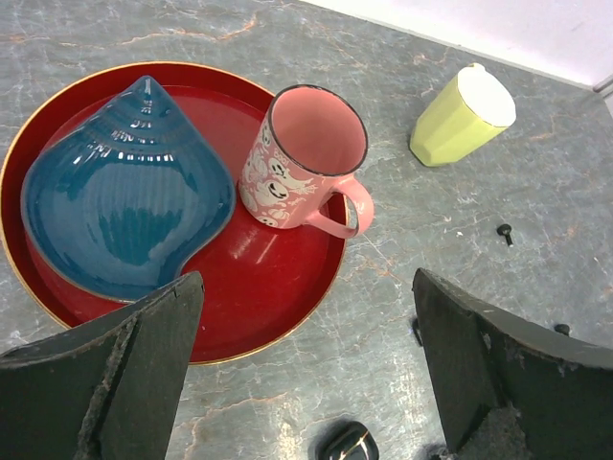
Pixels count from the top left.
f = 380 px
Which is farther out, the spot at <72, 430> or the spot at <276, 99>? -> spot at <276, 99>
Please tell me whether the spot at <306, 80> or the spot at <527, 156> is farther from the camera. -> spot at <527, 156>
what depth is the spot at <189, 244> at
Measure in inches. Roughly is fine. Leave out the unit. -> 13
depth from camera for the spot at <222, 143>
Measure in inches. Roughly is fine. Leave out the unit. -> 16
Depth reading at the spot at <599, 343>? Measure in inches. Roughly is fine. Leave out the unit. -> 20
